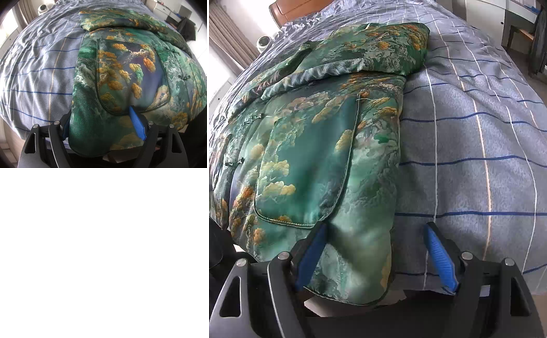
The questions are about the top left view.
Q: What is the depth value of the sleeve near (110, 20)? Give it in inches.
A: 7.0
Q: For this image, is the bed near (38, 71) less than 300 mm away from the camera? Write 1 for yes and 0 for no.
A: 1
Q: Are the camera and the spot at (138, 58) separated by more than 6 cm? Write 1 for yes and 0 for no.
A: 1
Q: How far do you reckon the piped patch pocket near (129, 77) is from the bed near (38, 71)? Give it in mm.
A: 191
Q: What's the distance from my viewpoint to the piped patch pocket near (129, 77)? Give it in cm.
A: 11.9
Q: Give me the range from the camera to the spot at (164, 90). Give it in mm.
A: 112
